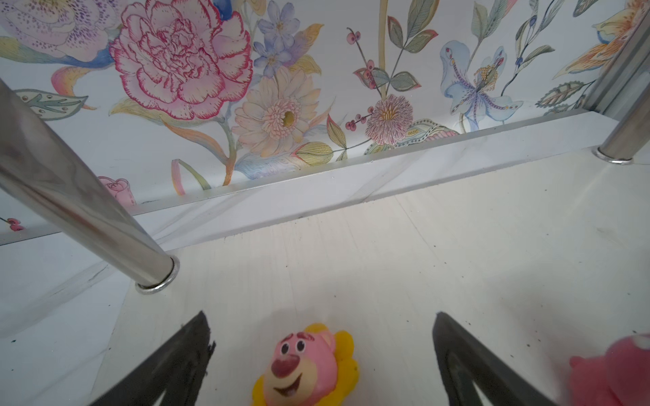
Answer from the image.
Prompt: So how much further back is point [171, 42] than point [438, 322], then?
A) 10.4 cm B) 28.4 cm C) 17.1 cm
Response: C

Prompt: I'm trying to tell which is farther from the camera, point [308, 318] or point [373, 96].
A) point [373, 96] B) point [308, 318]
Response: A

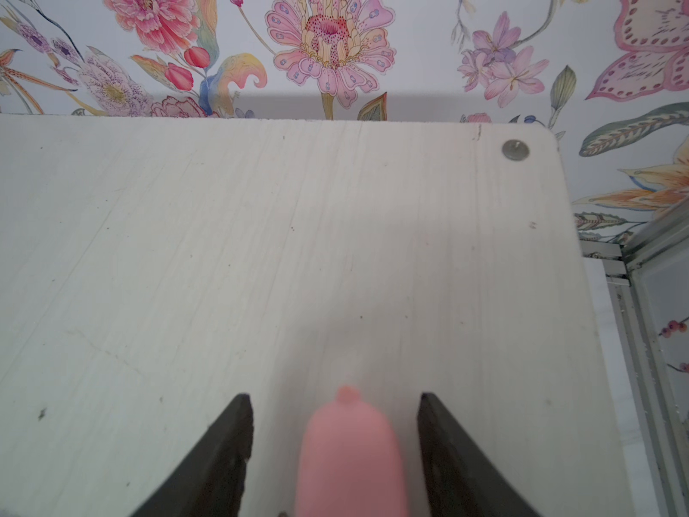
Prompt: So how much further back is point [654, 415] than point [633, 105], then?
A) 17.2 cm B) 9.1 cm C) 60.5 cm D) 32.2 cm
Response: B

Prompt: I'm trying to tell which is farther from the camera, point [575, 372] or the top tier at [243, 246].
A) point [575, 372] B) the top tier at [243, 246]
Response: B

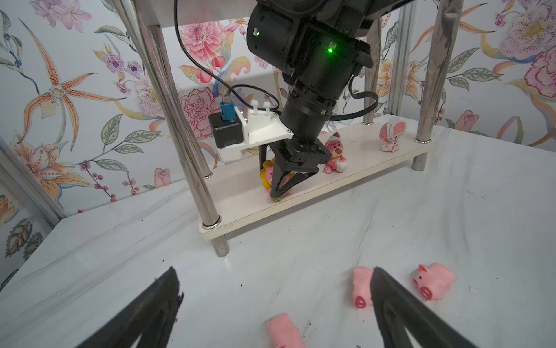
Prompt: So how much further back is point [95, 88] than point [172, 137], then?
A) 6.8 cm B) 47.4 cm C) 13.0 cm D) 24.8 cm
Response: D

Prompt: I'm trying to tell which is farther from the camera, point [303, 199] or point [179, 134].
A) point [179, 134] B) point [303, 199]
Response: B

